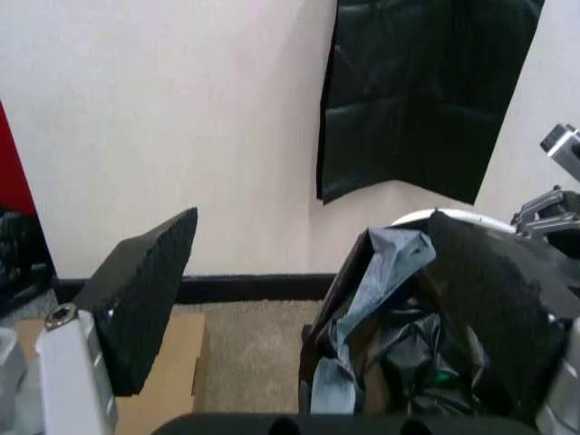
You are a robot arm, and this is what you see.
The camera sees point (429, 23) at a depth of 41cm.
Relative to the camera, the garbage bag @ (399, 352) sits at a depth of 21cm.
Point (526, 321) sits 8cm from the camera.
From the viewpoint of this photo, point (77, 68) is 41cm away.
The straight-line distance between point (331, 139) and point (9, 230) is 69cm.
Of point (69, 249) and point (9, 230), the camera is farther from point (9, 230).
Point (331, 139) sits 44cm from the camera.
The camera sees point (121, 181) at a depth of 49cm.
